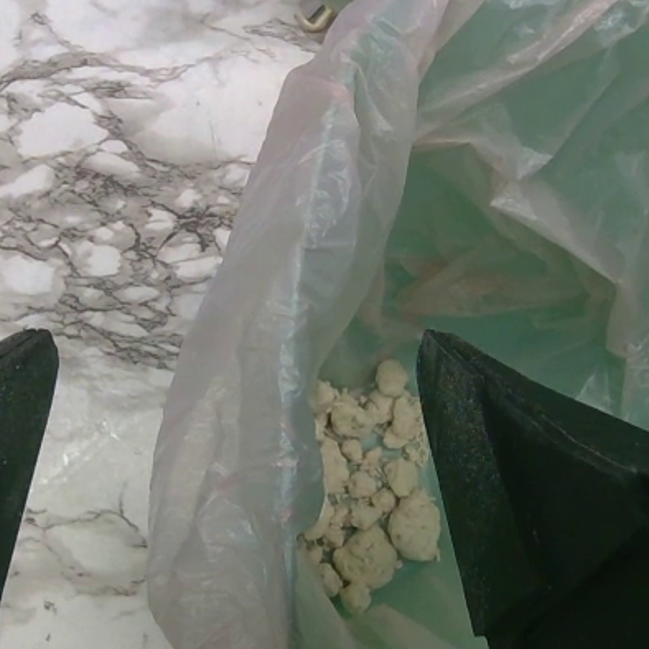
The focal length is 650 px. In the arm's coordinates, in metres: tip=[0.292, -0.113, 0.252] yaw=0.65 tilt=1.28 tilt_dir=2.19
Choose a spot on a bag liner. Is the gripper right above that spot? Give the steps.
Bag liner: pixel (274, 274)
Where the gripper would land: (234, 346)
Gap right in the picture ≈ 0.006 m
Gap up in the picture ≈ 0.010 m
Picture right, in the arm's axes = (cos(yaw), sin(yaw)) = (cos(0.65), sin(0.65)) = (0.796, 0.605)
Picture up, in the arm's axes = (-sin(yaw), cos(yaw)) = (-0.605, 0.796)
Move = gap right × picture right + gap up × picture up = 0.006 × (0.796, 0.605) + 0.010 × (-0.605, 0.796) = (-0.001, 0.012) m
New position = tip + move = (0.292, -0.113) + (-0.001, 0.012) = (0.291, -0.101) m
Length of the move = √((-0.001)² + 0.012²) = 0.012 m
Lined up (within 0.02 m)? 0.012 < 0.02, so yes
